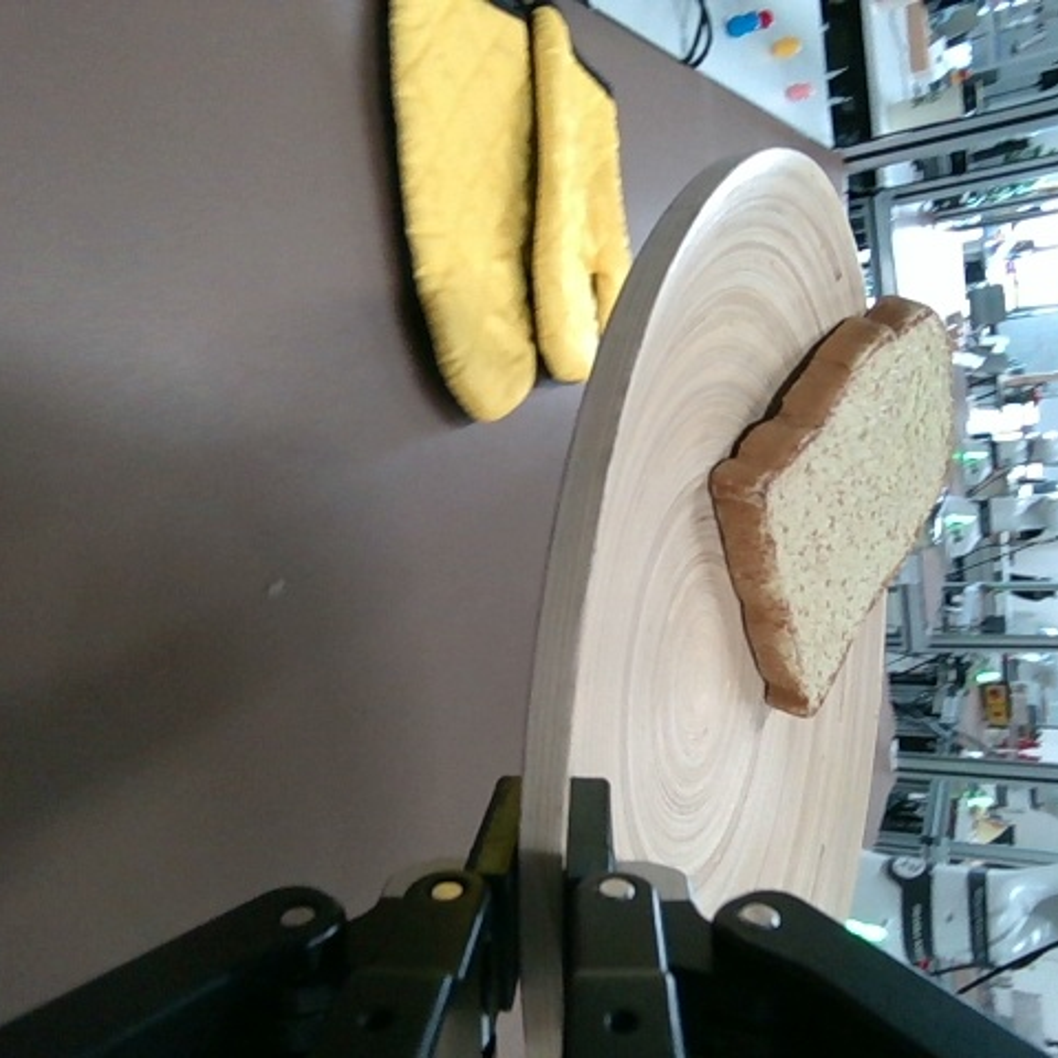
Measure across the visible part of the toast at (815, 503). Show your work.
Real span ≈ 13.4 cm
Edge pixels: (743, 629), (928, 308)
Apparent span = √((928 - 743)² + (629 - 308)²) = 370 px
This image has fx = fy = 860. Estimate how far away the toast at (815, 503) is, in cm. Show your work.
Depth = focal length × real span / apparent span = 860 × 13.4 / 370 = 31.1 cm
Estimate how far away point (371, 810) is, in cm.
39.1
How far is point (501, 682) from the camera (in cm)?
48.9
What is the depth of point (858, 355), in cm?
27.9
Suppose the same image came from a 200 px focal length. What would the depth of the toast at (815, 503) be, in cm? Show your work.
Depth = focal length × real span / apparent span = 200 × 13.4 / 370 = 7.2 cm
